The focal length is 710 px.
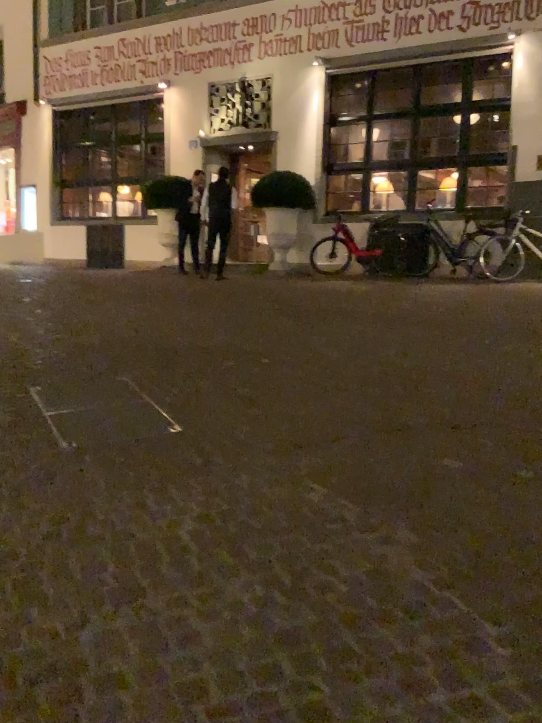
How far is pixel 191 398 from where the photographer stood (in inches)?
181

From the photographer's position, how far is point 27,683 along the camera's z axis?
1952 mm

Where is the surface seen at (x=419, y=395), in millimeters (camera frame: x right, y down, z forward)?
(967, 221, 4643)

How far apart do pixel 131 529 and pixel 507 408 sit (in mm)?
2513

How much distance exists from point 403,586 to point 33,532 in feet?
4.67

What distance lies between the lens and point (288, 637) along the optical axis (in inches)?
85.2

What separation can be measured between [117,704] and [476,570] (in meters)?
1.32

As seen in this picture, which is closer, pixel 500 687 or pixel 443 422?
pixel 500 687

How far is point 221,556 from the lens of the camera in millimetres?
2628

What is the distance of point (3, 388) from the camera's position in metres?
4.73

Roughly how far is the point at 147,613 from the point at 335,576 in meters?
0.66

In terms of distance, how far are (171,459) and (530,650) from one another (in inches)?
77.5

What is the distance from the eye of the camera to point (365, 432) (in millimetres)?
3983

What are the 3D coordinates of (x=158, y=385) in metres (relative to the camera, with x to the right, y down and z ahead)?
(-0.77, 0.16, 4.89)

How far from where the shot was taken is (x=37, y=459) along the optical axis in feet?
11.7

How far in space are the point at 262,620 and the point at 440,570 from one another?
2.30ft

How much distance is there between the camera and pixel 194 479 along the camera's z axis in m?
3.33

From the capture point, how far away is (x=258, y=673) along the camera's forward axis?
6.57 ft

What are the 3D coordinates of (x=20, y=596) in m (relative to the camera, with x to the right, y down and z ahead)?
(-0.82, 0.77, 2.36)
